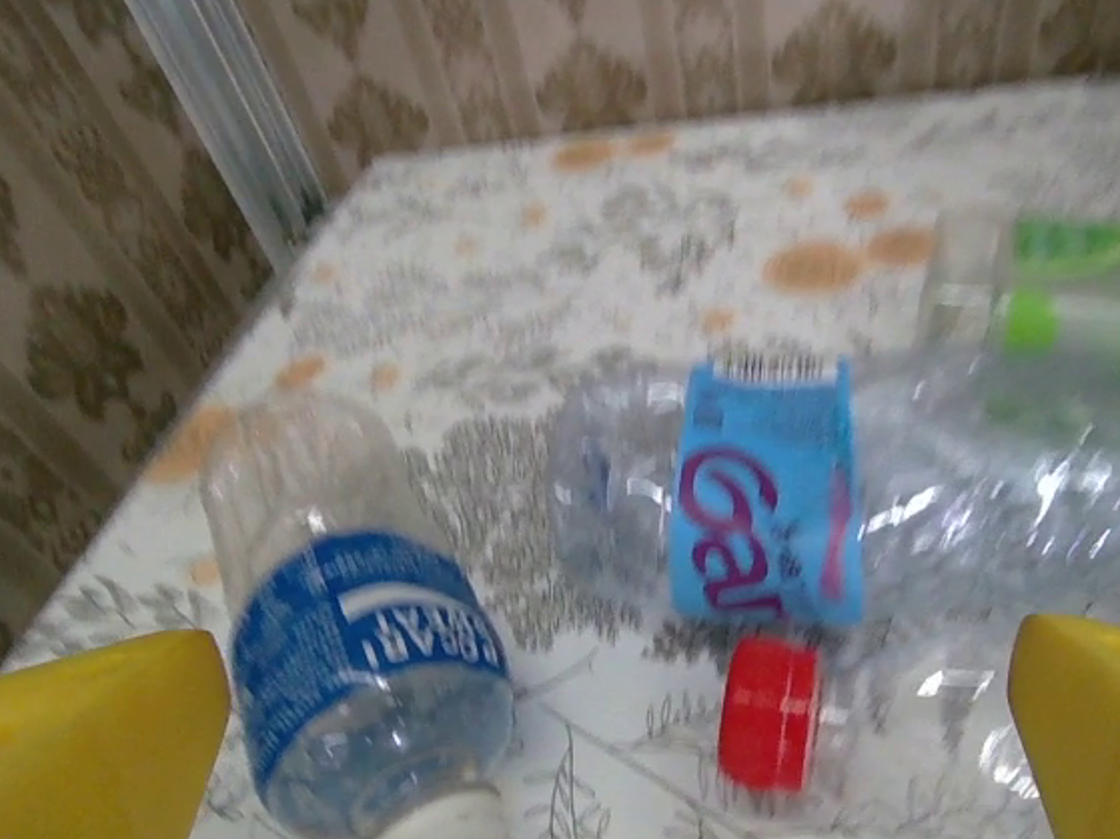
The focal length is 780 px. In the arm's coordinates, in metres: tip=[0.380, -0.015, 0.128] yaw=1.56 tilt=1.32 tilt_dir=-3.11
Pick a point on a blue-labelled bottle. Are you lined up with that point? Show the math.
Blue-labelled bottle: at (355, 645)
Going straight down, the gripper lands: below the picture
Gap right in the picture ≈ -0.065 m
Gap up in the picture ≈ 0.041 m
Picture right, in the arm's axes = (cos(yaw), sin(yaw)) = (cos(1.56), sin(1.56)) = (0.011, 1.000)
Picture up, in the arm's axes = (-sin(yaw), cos(yaw)) = (-1.000, 0.011)
Move = gap right × picture right + gap up × picture up = -0.065 × (0.011, 1.000) + 0.041 × (-1.000, 0.011) = (-0.042, -0.065) m
Goal = tip + move = (0.380, -0.015) + (-0.042, -0.065) = (0.338, -0.080) m
Length of the move = √((-0.042)² + (-0.065)²) = 0.077 m
Lined up (within 0.02 m)? 0.077 ≥ 0.02, so no
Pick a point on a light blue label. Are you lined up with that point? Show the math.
Light blue label: at (770, 519)
Going straight down, the gripper lands: below the picture
Gap right in the picture ≈ 0.028 m
Gap up in the picture ≈ 0.075 m
Picture right, in the arm's axes = (cos(yaw), sin(yaw)) = (cos(1.56), sin(1.56)) = (0.011, 1.000)
Picture up, in the arm's axes = (-sin(yaw), cos(yaw)) = (-1.000, 0.011)
Move = gap right × picture right + gap up × picture up = 0.028 × (0.011, 1.000) + 0.075 × (-1.000, 0.011) = (-0.075, 0.029) m
Goal = tip + move = (0.380, -0.015) + (-0.075, 0.029) = (0.305, 0.014) m
Length of the move = √((-0.075)² + 0.029²) = 0.080 m
Lined up (within 0.02 m)? 0.080 ≥ 0.02, so no
